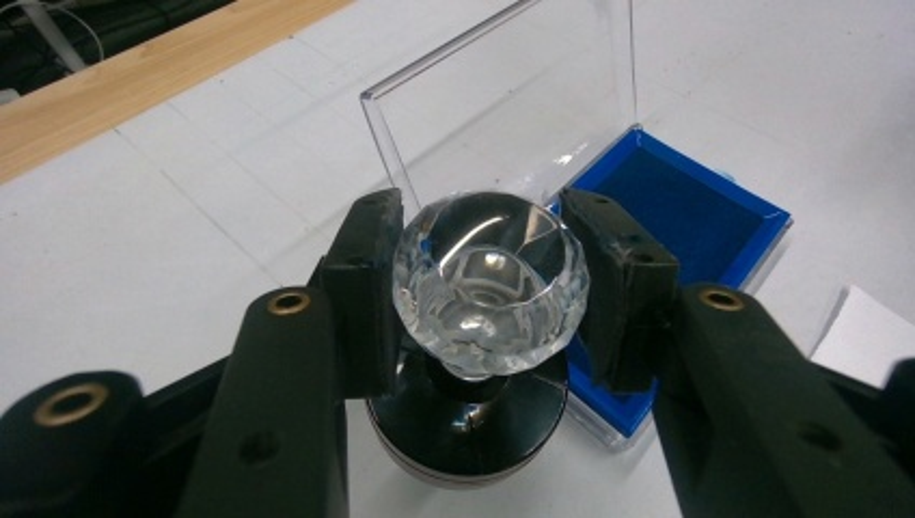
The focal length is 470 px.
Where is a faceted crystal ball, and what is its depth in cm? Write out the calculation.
Position in the image: (465, 320)
Edges: (393, 285), (588, 285)
Apparent span = 588 - 393 = 195 px
Real span ≈ 3.7 cm
Depth = focal length · real span / apparent span = 470 · 3.7 / 195 = 8.9 cm
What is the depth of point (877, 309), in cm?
20.2
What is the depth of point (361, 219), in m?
0.096
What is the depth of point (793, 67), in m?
0.295
